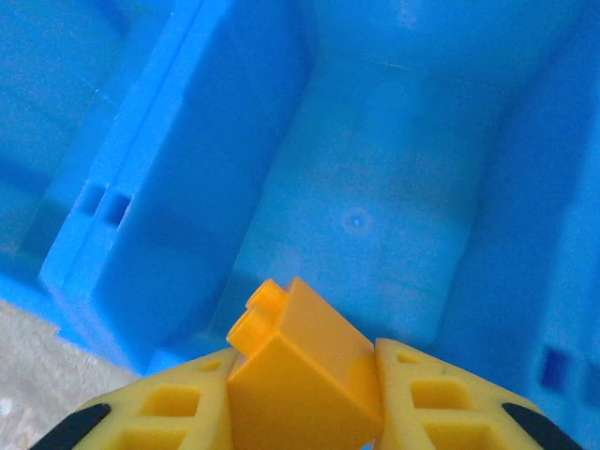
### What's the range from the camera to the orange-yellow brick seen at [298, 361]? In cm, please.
about 6.8cm

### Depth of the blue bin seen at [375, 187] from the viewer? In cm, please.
about 22.8cm

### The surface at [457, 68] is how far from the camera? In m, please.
about 0.223m

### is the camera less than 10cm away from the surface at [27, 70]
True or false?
false

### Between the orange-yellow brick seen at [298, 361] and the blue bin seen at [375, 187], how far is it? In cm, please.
about 17.4cm

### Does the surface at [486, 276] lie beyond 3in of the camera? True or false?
true

